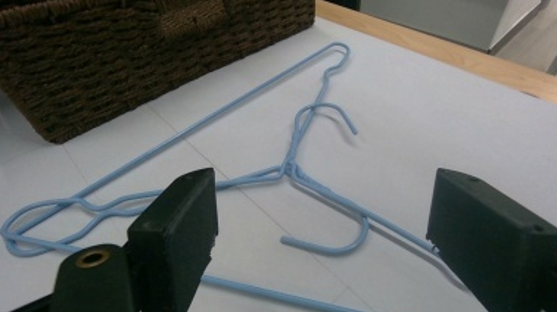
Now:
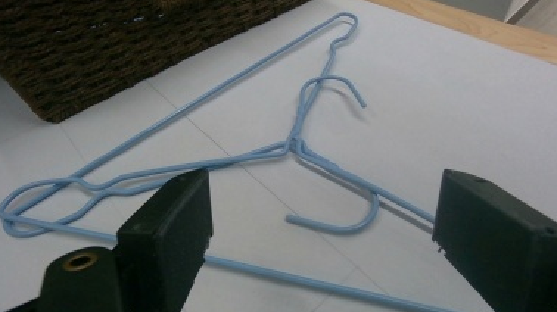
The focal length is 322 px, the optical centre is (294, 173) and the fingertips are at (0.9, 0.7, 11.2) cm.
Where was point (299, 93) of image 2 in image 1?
[294, 119]
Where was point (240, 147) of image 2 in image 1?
[238, 171]
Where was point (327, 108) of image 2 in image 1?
[321, 134]
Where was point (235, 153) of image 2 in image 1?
[232, 176]
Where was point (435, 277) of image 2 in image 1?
[421, 297]
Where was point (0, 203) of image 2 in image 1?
[4, 223]
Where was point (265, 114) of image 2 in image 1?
[262, 138]
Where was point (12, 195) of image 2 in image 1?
[15, 214]
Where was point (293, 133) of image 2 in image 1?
[288, 157]
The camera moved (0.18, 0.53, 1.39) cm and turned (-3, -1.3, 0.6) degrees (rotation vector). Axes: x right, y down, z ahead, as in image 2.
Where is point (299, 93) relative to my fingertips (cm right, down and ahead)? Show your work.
Same point in image 1: (294, 119)
Lens distortion: small
With the camera's turn undone = (294, 119) rotated by (3, 1.3, -0.6) degrees = (301, 101)
Disparity in y = 101 − 93 = 8 px, too small to triangulate
Estimated depth ≈ 30.5 cm
Right of the camera = (x − centre x) × depth ÷ focal length = (299 − 294) × 30.5 ÷ 322 = 0.5 cm
Down from the camera = (y − centre y) × depth ÷ focal length = (93 − 173) × 30.5 ÷ 322 = -7.6 cm
Offset = (right, down, depth) − fingertips = (0.5, -7.6, 30.5) − (0.9, 0.7, 11.2) = (-0.4, -8.3, 19.3) cm
Between the fingers? no
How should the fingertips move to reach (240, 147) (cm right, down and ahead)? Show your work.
Same point in image 1: (238, 171)
Lens distortion: small
With the camera's turn undone = (238, 171) rotated by (3, 1.3, -0.6) degrees = (245, 155)
Disparity in y = 155 − 147 = 8 px, too small to triangulate
Estimated depth ≈ 27.0 cm
Right of the camera = (x − centre x) × depth ÷ focal length = (240 − 294) × 27.0 ÷ 322 = -4.5 cm
Down from the camera = (y − centre y) × depth ÷ focal length = (147 − 173) × 27.0 ÷ 322 = -2.2 cm
Offset = (right, down, depth) − fingertips = (-4.5, -2.2, 27.0) − (0.9, 0.7, 11.2) = (-5.4, -2.9, 15.8) cm
Between the fingers? no
